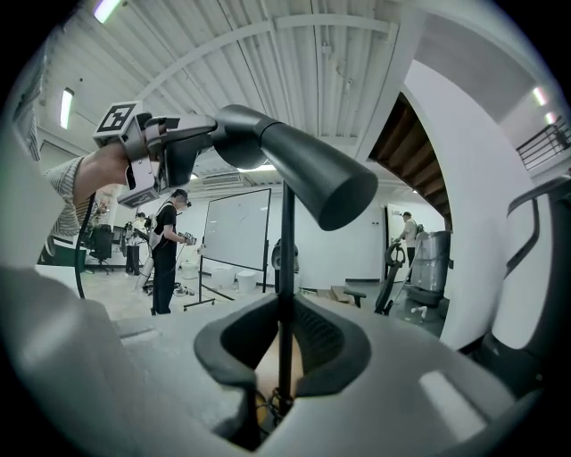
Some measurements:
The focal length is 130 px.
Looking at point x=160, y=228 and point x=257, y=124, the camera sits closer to point x=257, y=124.
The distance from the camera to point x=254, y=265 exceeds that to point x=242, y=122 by 1245mm.
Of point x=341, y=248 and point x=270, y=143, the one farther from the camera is point x=341, y=248.
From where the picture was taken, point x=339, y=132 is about 1885mm away.
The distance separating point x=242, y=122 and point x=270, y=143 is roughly 92mm.
